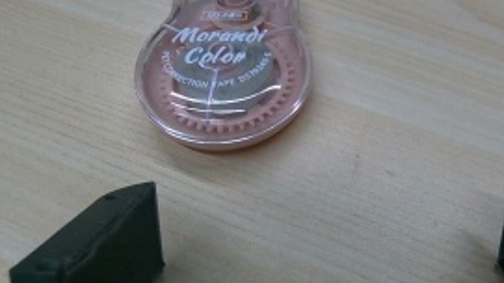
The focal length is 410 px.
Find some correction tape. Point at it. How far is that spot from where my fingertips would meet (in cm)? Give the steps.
Where the fingertips would meet: at (327, 196), depth ≈ 11.2 cm
Correction tape: at (225, 62), depth ≈ 11.2 cm
Forward = object depth - fingertip depth = 11.2 - 11.2 = 0.0 cm
Right of the fingertips ≈ -2.8 cm
Down from the fingertips ≈ -3.7 cm
Total distance = sqrt(forward^2 + right^2 + down^2) = sqrt(0.0^2 + (-2.8)^2 + (-3.7)^2) = 4.6 cm
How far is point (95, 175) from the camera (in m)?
0.116
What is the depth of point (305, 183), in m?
0.114
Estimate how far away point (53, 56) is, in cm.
13.7
